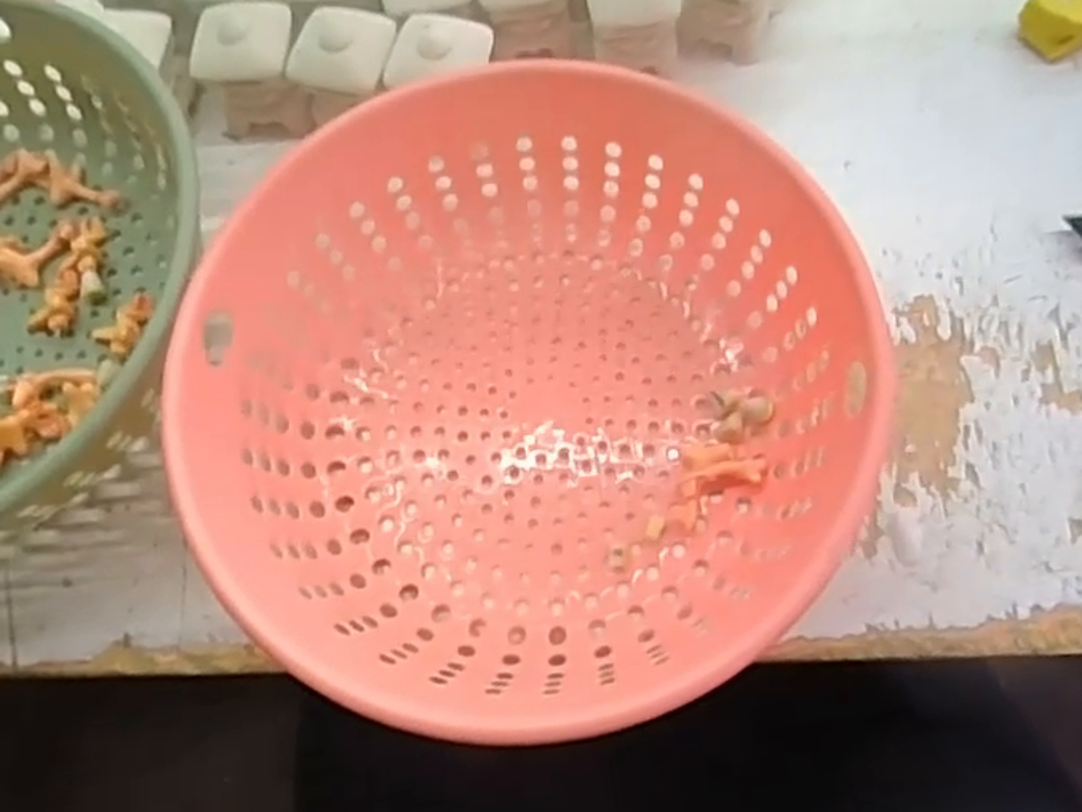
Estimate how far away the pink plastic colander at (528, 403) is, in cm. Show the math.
Endpoints: (162, 403), (894, 403)
Physical size ~ 26.4 cm
Size in the image = 894 - 162 = 732 px
Focal length ~ 910 px
Depth = focal length * physical size / size in the image = 910 * 26.4 / 732 = 32.8 cm
